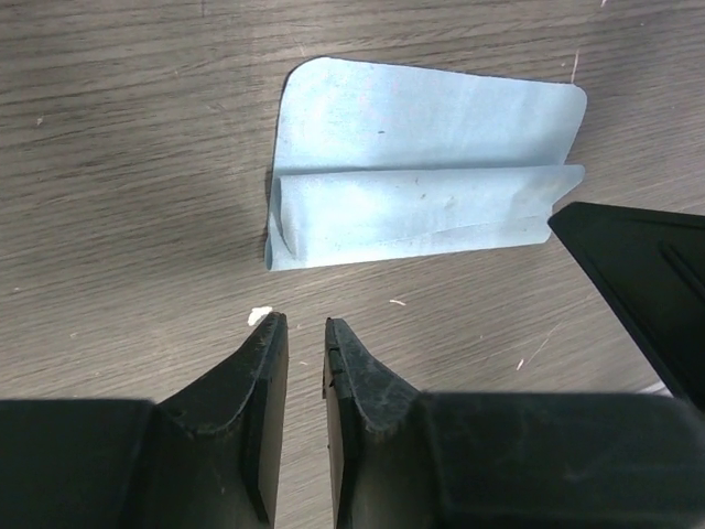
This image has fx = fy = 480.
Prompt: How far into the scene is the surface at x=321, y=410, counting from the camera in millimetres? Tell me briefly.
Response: I'd estimate 228 mm.

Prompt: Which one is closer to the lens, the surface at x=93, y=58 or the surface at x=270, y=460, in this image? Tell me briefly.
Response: Looks like the surface at x=270, y=460.

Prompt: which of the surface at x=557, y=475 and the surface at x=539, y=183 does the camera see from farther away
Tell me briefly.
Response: The surface at x=539, y=183 is farther.

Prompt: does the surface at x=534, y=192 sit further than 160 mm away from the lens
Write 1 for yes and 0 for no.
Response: 1

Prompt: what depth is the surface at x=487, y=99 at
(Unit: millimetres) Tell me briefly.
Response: The depth is 177 mm.

